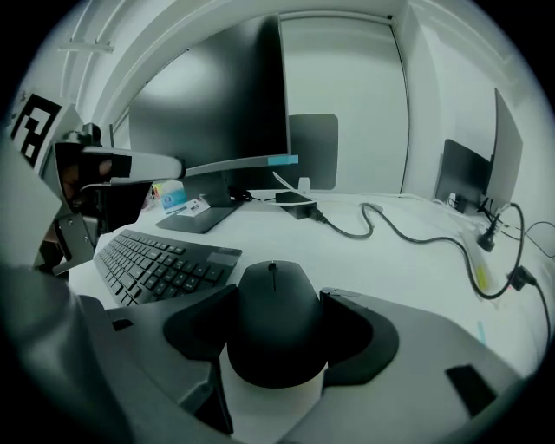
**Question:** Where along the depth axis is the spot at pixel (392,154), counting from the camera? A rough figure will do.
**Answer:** 41 centimeters or so.

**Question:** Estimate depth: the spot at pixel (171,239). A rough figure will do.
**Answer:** The spot at pixel (171,239) sits about 18 centimeters away.

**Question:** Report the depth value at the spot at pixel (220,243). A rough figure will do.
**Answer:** I'd estimate 21 centimeters.

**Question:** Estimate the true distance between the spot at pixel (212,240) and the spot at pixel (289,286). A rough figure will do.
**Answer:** Around 18 centimeters.

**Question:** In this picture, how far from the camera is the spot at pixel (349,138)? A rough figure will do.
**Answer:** 45 centimeters, roughly.

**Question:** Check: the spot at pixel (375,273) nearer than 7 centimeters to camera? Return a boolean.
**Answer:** false

